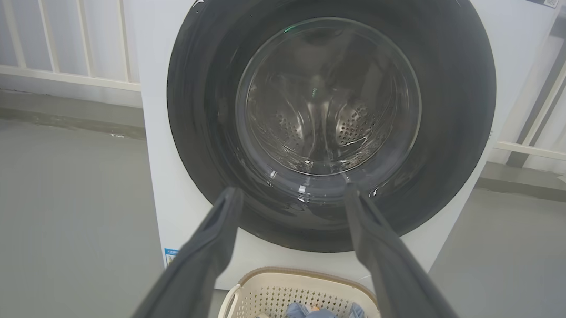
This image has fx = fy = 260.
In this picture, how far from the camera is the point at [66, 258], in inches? The depth is 25 inches.
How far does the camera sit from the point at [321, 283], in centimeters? Estimated at 54 centimeters.
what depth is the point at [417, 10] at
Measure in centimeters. Somewhere near 29 centimeters.
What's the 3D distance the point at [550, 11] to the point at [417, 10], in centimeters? 19 centimeters or so.
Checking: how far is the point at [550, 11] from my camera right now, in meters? Roughly 0.30 meters from the viewpoint.
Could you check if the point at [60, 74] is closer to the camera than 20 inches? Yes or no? No
